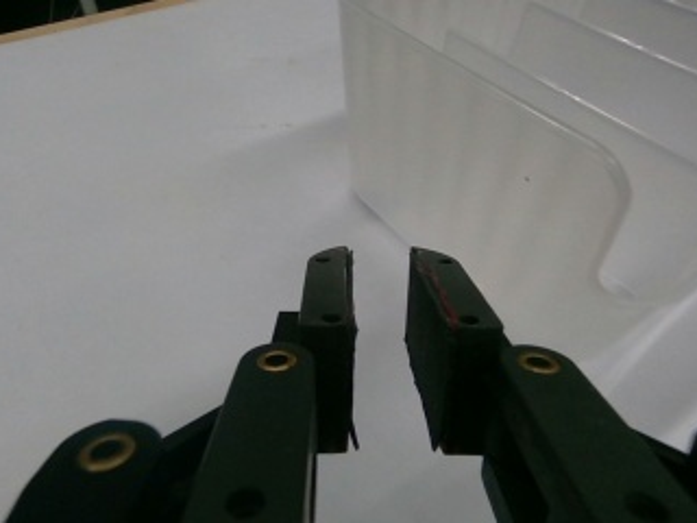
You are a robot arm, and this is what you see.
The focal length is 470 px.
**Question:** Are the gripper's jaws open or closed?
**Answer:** The gripper is open, with a gap between its jaws.

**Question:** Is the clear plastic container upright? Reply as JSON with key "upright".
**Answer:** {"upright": true}

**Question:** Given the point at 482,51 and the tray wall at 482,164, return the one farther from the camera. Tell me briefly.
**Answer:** The more distant is the point at 482,51.

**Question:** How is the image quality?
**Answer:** The image is dim and rather soft, with muted colours.

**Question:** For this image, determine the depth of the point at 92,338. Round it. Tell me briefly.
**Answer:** The point at 92,338 sits about 0.17 m away.

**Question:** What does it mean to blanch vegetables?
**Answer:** Boil briefly, then cool in ice water

